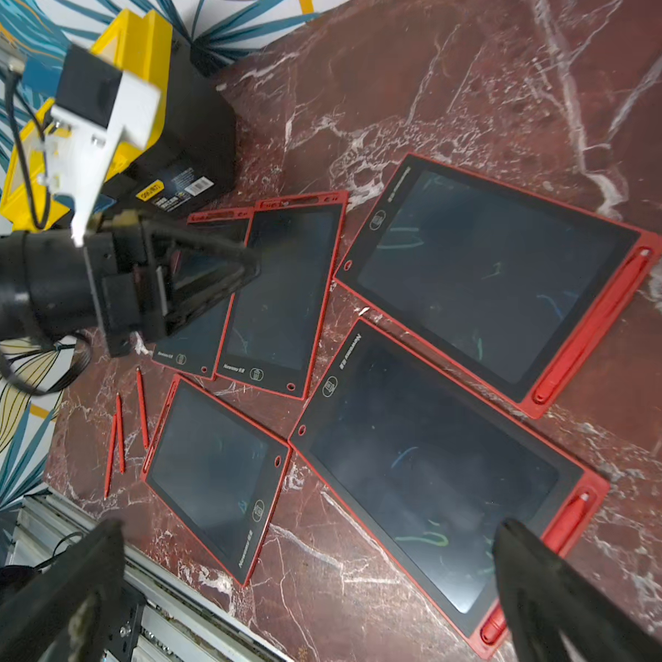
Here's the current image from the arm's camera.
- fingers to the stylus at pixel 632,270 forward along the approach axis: 0.19m.
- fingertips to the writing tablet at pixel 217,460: 0.37m.
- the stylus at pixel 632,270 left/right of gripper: Right.
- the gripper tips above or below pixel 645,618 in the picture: Above.
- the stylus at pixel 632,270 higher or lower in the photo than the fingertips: Higher.
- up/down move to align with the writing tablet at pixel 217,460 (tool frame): Down: 0.24m.
